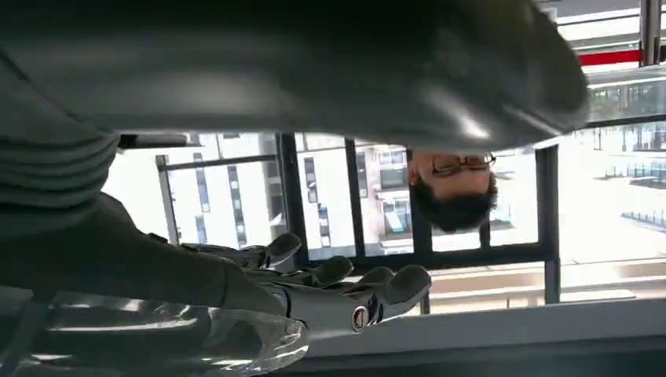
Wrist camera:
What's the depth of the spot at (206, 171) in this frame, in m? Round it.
3.31 metres.
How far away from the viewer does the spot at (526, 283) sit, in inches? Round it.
117 inches.
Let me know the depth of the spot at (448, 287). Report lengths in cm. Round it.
305 centimetres.
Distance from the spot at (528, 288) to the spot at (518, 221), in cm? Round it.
61 centimetres.
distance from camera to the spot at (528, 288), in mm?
2962 millimetres.
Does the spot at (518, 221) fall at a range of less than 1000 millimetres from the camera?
No.
